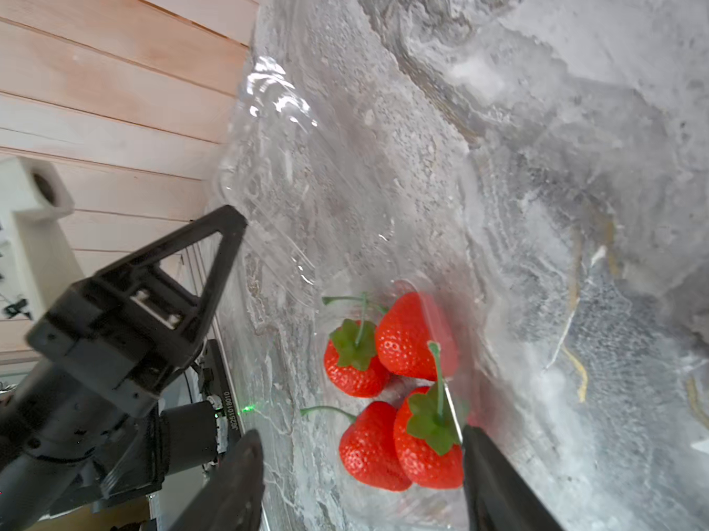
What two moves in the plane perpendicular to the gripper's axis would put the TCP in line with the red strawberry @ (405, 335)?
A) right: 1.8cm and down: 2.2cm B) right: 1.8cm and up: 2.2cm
A)
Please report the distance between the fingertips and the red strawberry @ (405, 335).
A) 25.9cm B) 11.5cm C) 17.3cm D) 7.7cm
D)
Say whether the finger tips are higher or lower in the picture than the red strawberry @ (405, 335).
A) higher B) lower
B)
